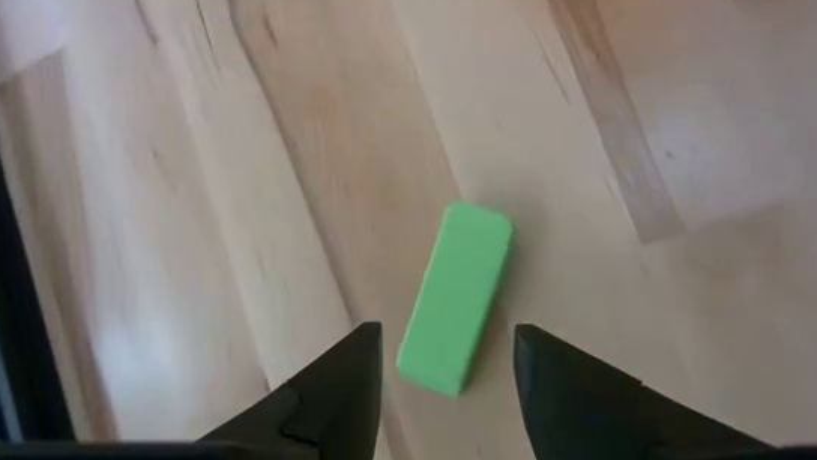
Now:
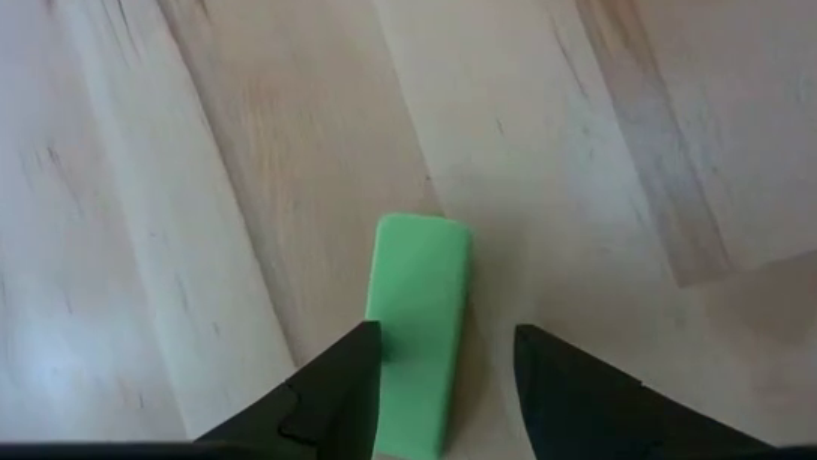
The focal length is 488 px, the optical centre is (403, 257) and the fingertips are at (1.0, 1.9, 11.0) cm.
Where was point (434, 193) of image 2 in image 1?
[455, 181]
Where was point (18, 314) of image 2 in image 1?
[134, 288]
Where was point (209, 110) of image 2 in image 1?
[278, 118]
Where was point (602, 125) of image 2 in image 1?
[582, 122]
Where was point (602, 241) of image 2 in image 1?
[586, 213]
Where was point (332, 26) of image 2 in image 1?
[372, 50]
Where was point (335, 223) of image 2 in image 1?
[378, 205]
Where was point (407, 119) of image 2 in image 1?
[432, 123]
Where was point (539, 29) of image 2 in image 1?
[531, 48]
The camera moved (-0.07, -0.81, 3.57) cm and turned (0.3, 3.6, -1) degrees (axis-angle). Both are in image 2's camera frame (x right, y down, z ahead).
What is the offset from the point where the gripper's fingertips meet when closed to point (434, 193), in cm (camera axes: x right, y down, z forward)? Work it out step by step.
In image 1: (455, 181)
Lens distortion: small
Corrected for the turn = (455, 181) rotated by (-0.3, -3.6, 1) degrees = (425, 185)
Parallax in x = 425 - 434 = -9 px, too small to triangulate
Depth ≈ 11.6 cm
Right of the camera = (x - centre x) × depth / focal length = (434 - 403) × 11.6 / 488 = 0.7 cm
Down from the camera = (y - centre y) × depth / focal length = (193 - 257) × 11.6 / 488 = -1.5 cm
From the fingertips = (right, down, depth) - fingertips = (0.7, -1.5, 11.6) - (1.0, 1.9, 11.0) = (-0.3, -3.4, 0.6) cm
Between the fingers? no
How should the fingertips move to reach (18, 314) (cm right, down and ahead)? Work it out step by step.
In image 1: (134, 288)
Lens distortion: small
Corrected for the turn = (134, 288) rotated by (-0.3, -3.6, 1) degrees = (92, 287)
Parallax in x = 92 - 18 = 74 px
Pixels from centre = 92 - 403 = -311 px
Depth = (focal length × move right - pixels from centre × move ahead) / parallax = (488 × (-0.07) - (-311) × 3.57) / 74 = (-34.16 - (-1110.27)) / 74 = 1076.11 / 74 = 14.5 cm
Right of the camera ≈ -11.6 cm
Down from the camera ≈ 1.7 cm
From the fingertips = (right, down, depth) - fingertips = (-11.6, 1.7, 14.5) - (1.0, 1.9, 11.0) = (-12.6, -0.2, 3.5) cm
Between the fingers? no
